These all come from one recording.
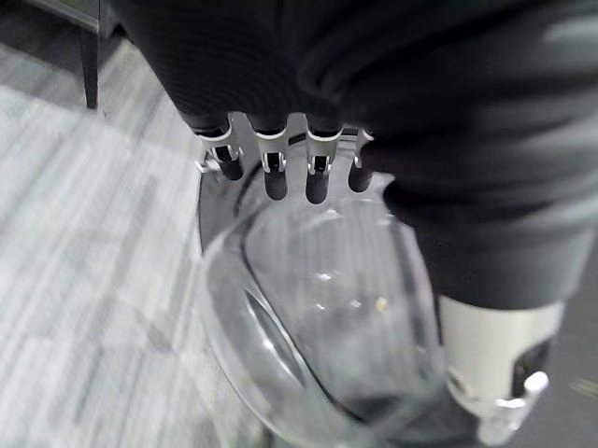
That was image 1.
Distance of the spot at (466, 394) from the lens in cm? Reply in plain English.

Around 8.8 centimeters.

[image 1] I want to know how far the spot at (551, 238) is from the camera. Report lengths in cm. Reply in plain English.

About 5.9 centimeters.

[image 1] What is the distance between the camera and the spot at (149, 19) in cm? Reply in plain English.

Estimated at 6.2 centimeters.

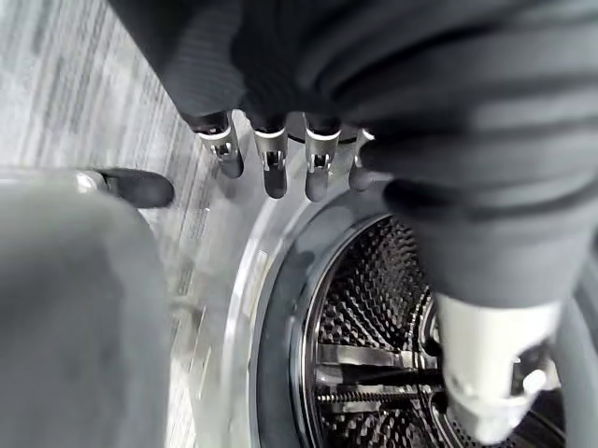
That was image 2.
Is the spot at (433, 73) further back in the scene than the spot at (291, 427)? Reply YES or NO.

NO

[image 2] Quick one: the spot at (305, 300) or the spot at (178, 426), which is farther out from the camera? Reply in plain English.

The farther one is the spot at (178, 426).

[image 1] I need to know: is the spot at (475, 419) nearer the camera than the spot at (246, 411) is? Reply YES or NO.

YES

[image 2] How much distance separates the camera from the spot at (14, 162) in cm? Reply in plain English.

44.6 centimeters, roughly.

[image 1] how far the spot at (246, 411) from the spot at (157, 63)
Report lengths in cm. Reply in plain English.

It's about 64.3 centimeters.

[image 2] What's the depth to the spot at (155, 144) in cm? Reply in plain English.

Approximately 51.1 centimeters.

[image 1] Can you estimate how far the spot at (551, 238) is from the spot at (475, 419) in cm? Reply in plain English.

I get 6.9 centimeters.

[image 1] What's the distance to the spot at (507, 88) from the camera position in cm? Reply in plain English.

4.6 centimeters.

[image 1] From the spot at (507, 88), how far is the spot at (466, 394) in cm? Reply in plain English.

I'd say 8.4 centimeters.

